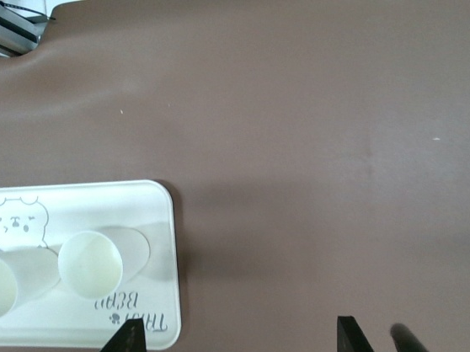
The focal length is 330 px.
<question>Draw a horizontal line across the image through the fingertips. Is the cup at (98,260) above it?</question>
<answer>Yes.</answer>
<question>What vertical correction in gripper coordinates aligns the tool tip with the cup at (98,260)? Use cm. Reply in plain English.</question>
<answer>The up/down offset of the cup at (98,260) from the tool axis, in gripper coordinates, is 2.8 centimeters down.</answer>
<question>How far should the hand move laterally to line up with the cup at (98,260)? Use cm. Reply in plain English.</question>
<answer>Seen from the wrist camera, the cup at (98,260) is offset from the fingertips by 17.3 centimeters to the left.</answer>
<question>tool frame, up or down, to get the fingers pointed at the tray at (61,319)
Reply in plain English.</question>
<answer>In the gripper's own frame, pointing straight at the tray at (61,319) requires the gripper to move down.</answer>
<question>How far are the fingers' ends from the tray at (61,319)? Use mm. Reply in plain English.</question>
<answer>The tray at (61,319) is located 405 millimeters from the end effector's fingertips.</answer>
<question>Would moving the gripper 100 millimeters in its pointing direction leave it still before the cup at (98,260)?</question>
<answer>yes</answer>
